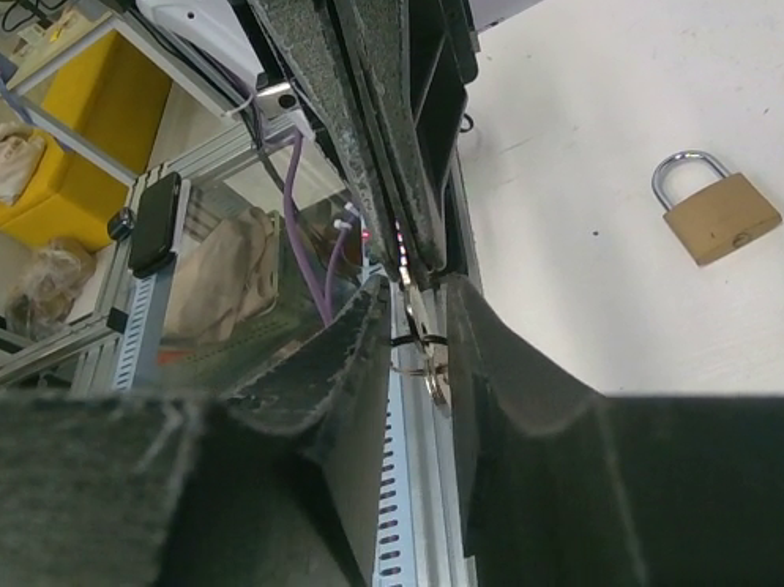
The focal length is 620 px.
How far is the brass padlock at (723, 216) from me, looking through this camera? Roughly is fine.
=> Estimated at 454mm.
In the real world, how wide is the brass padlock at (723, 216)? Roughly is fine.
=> roughly 66mm
